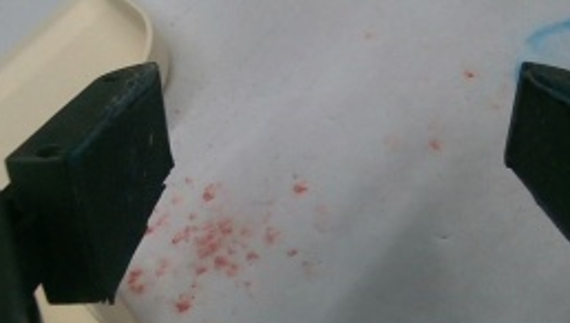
Depth of the point at (113, 315) from the viewer? Round it.
Answer:
The point at (113, 315) lies at roughly 16 cm from the camera.
Find the real distance, not the image one, between the point at (427, 14) and the point at (215, 102). Round it.
Answer:
Taking depth into account, the point at (427, 14) and the point at (215, 102) are 9 cm apart.
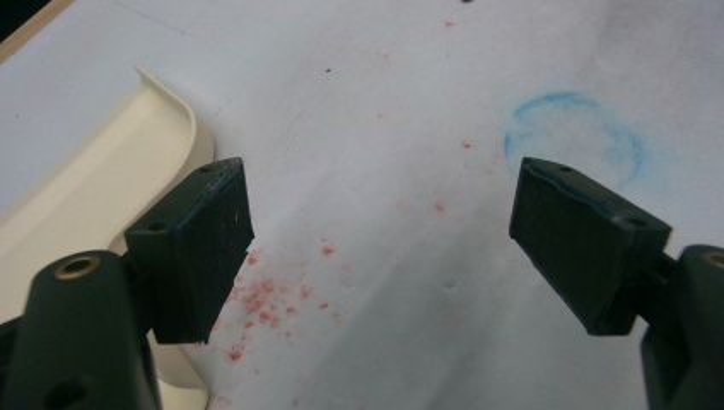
Depth of the point at (91, 301) from the viewer? Round it.
Answer:
The point at (91, 301) lies at roughly 6 cm from the camera.
Find the real distance, not the image one, between the point at (212, 110) and the point at (463, 303). Round it.
Answer:
Taking depth into account, the point at (212, 110) and the point at (463, 303) are 16 cm apart.
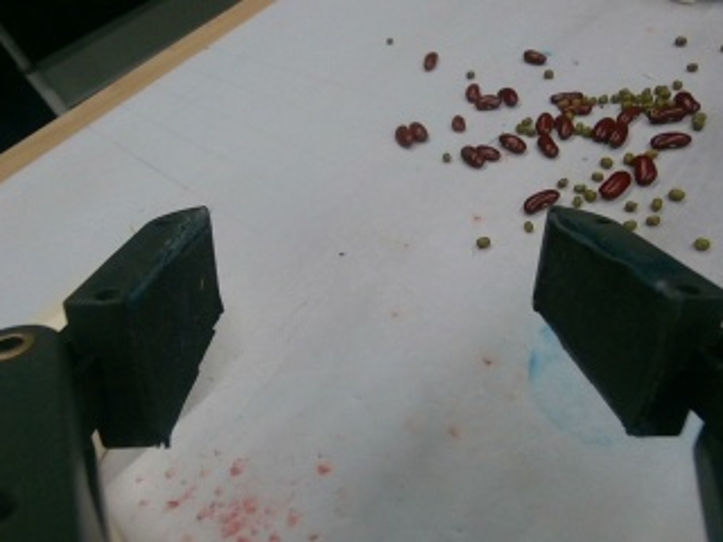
Depth of the point at (166, 380) from the viewer? Round it.
Answer:
The point at (166, 380) lies at roughly 8 cm from the camera.
Find the real distance, not the image one, between the point at (640, 181) and the point at (541, 91). Round it.
Answer:
Taking depth into account, the point at (640, 181) and the point at (541, 91) are 9 cm apart.
